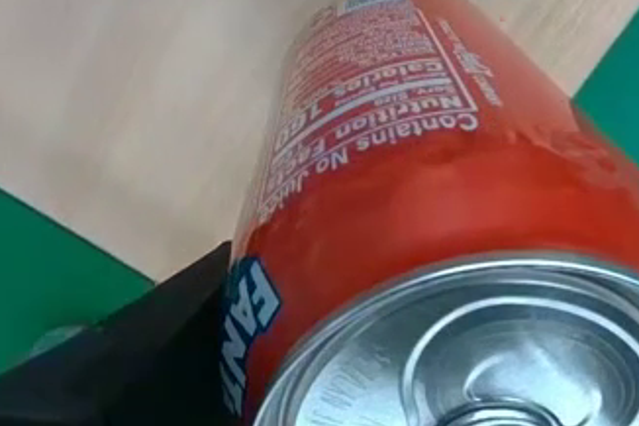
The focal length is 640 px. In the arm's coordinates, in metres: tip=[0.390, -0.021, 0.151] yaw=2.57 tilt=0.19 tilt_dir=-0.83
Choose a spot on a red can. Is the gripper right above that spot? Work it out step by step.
Red can: at (453, 191)
Where the gripper would land: (462, 275)
Offset right in the picture: about 0.002 m
Offset up in the picture: about 0.029 m
Picture right, in the arm's axes = (cos(yaw), sin(yaw)) = (cos(2.57), sin(2.57)) = (-0.841, 0.541)
Picture up, in the arm's axes = (-sin(yaw), cos(yaw)) = (-0.541, -0.841)
Move = offset right * picture right + offset up * picture up = 0.002 * (-0.841, 0.541) + 0.029 * (-0.541, -0.841) = (-0.017, -0.023) m
Goal = tip + move = (0.390, -0.021) + (-0.017, -0.023) = (0.373, -0.044) m
Distance to move = sqrt((-0.017)^2 + (-0.023)^2) = 0.029 m
Lined up (within 0.02 m)? 0.029 >= 0.02, so no
